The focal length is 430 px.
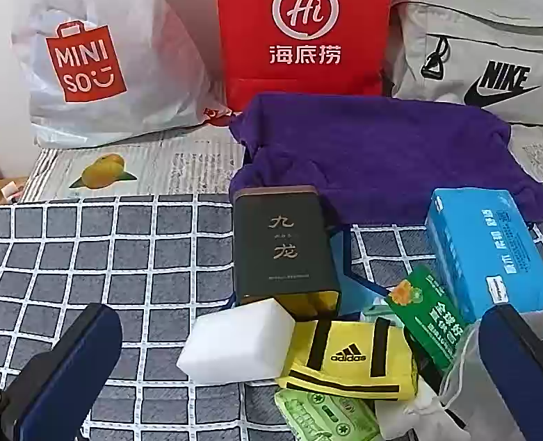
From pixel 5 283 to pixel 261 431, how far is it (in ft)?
0.97

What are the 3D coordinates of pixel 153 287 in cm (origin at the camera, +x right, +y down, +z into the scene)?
(-11.2, 6.4, 39.1)

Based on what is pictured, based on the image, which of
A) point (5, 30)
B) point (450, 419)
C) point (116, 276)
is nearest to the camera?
point (450, 419)

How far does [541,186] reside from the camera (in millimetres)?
436

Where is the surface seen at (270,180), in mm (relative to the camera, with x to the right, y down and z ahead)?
(-1, -44, 473)

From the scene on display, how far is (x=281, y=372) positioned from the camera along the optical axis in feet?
0.92

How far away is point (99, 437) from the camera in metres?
0.28

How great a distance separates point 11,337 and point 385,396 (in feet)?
1.07

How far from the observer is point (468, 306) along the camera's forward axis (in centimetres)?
31.8

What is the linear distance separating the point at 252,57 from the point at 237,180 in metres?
0.21

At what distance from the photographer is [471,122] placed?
54.1 cm

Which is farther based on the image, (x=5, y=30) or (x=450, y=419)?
(x=5, y=30)

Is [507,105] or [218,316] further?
[507,105]

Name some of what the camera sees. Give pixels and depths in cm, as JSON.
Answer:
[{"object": "green tissue pack", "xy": [329, 430], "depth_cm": 27.0}, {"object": "purple towel", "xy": [378, 148], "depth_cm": 53.7}, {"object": "dark tin", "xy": [284, 246], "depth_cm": 34.7}, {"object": "red paper bag", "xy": [305, 10], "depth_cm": 50.1}, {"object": "white sponge", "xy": [237, 341], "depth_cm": 28.4}, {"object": "Miniso plastic bag", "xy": [86, 23], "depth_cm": 40.6}]

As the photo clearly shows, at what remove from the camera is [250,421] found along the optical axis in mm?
295

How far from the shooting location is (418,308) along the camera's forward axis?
0.30m

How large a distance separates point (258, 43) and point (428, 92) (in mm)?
253

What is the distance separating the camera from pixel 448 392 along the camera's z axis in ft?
0.88
